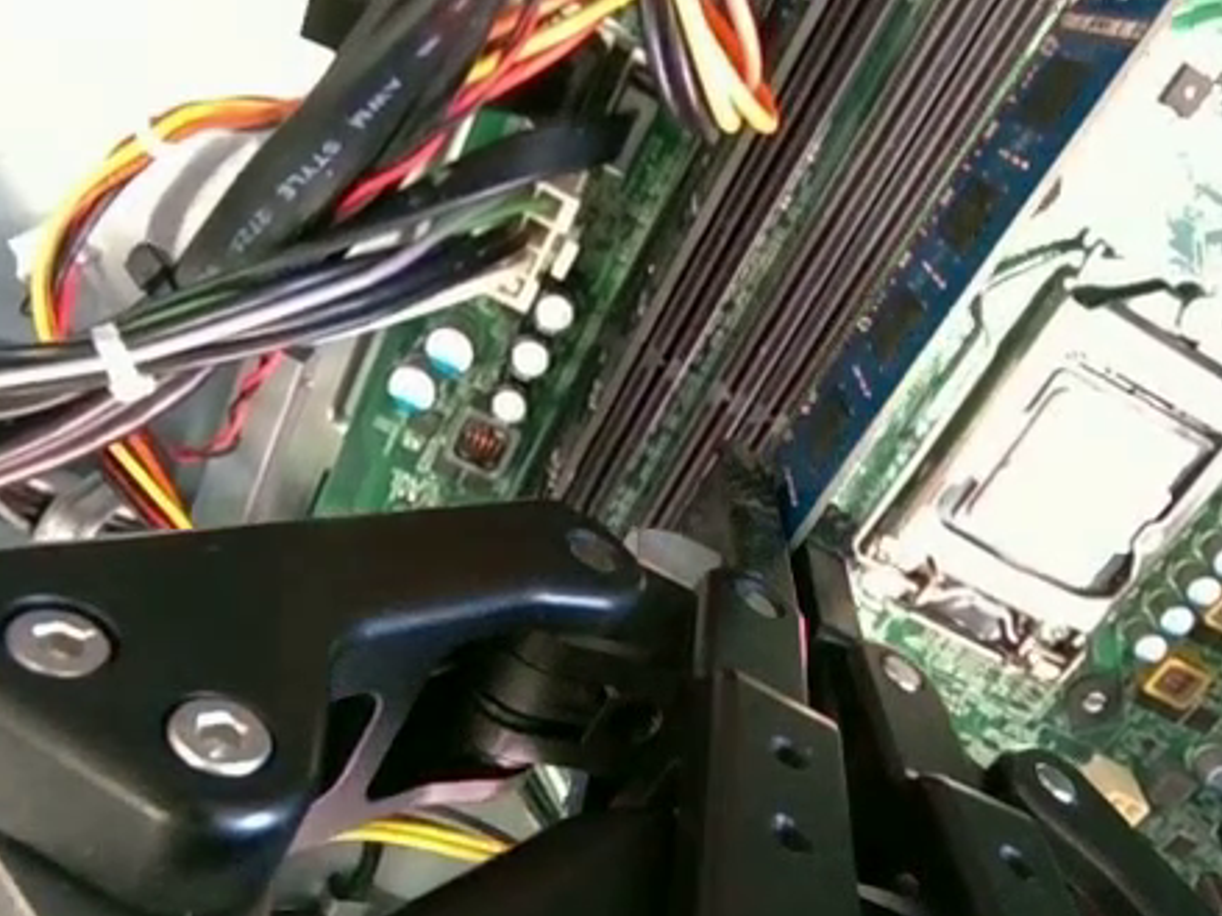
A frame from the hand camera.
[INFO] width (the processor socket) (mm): 65
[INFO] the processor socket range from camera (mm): 190
